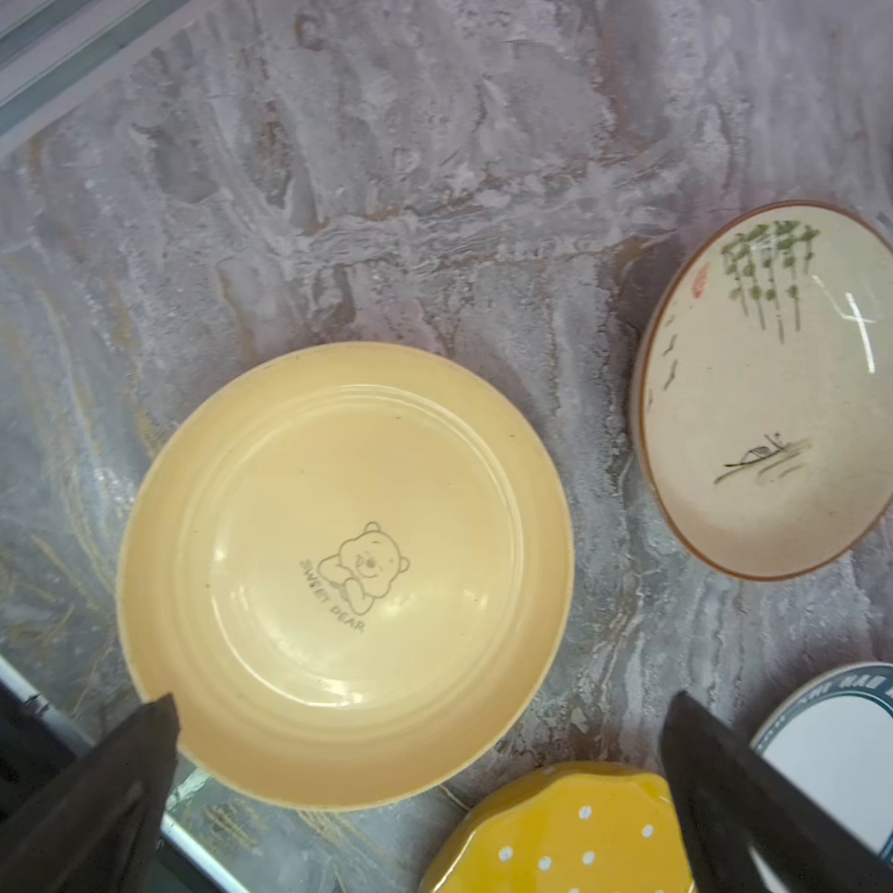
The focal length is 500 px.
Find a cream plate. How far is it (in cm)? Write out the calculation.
Position in the image: (347, 574)
Endpoints: (214, 397), (479, 754)
Size in the image = sqrt((479 - 214)^2 + (754 - 397)^2) = 445 px
Physical size: about 20.3 cm
Depth = focal length * physical size / size in the image = 500 * 20.3 / 445 = 22.8 cm
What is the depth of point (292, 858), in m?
0.263
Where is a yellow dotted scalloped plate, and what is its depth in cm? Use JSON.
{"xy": [575, 829], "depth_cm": 28.5}
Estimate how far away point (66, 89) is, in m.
0.205
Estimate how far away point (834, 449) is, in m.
0.290
